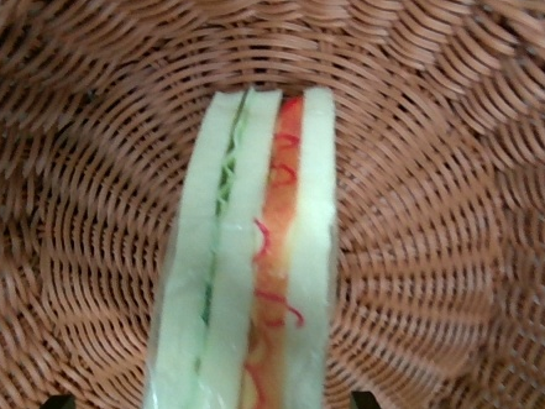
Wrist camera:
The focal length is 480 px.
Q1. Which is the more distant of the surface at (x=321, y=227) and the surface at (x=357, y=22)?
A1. the surface at (x=357, y=22)

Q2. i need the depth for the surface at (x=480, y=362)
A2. about 22.2 centimetres

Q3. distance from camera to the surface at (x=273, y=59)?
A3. about 19.3 centimetres

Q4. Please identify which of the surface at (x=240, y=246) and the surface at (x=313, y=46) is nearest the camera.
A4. the surface at (x=240, y=246)

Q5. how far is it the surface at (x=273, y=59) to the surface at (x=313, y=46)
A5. about 1.7 centimetres

